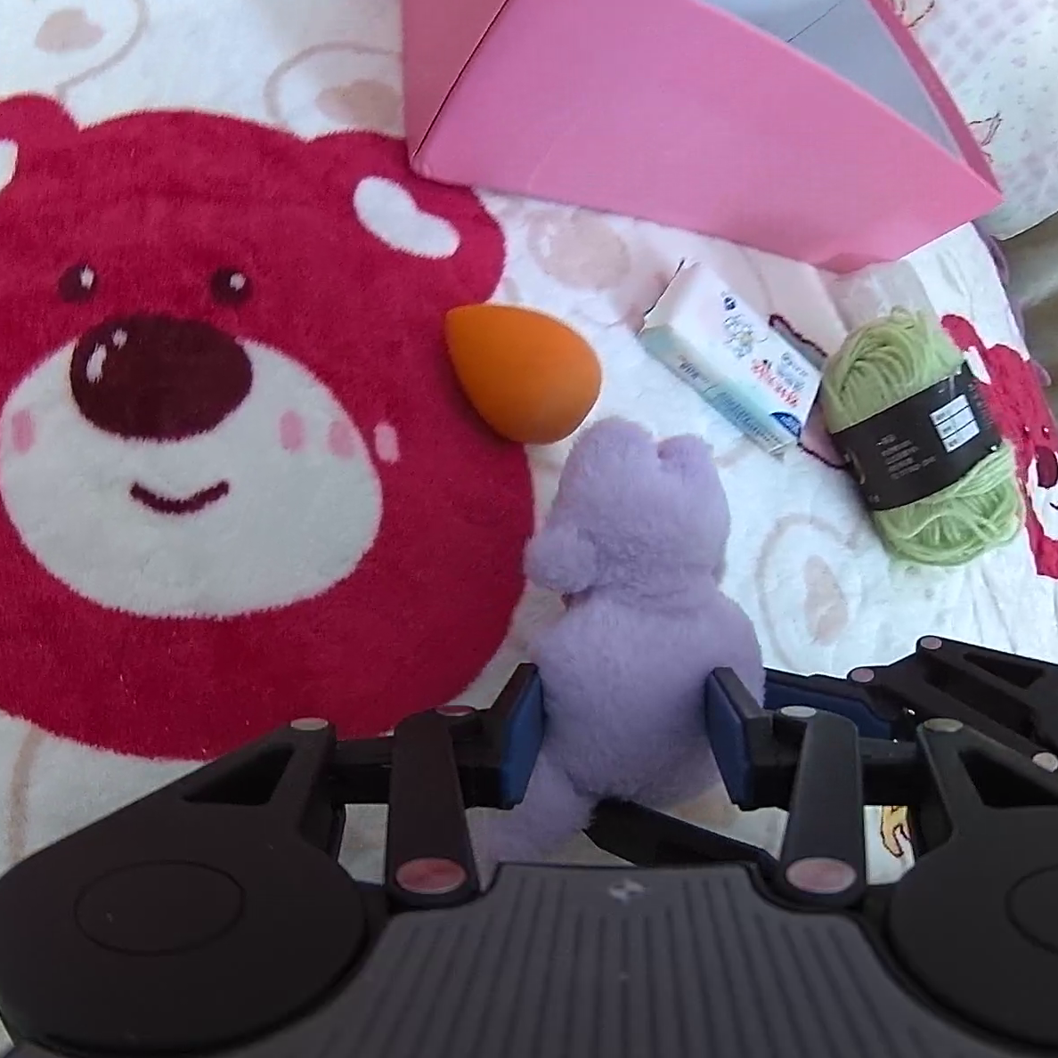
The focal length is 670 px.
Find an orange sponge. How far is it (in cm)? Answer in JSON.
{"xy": [528, 370], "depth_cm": 19.7}
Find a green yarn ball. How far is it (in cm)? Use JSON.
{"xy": [899, 354], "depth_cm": 26.9}
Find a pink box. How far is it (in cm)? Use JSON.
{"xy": [632, 97], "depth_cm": 19.3}
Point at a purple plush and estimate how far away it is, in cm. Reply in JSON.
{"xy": [632, 539], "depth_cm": 15.9}
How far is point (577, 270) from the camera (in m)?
0.25
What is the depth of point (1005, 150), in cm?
50.6
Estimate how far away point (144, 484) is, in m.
0.14
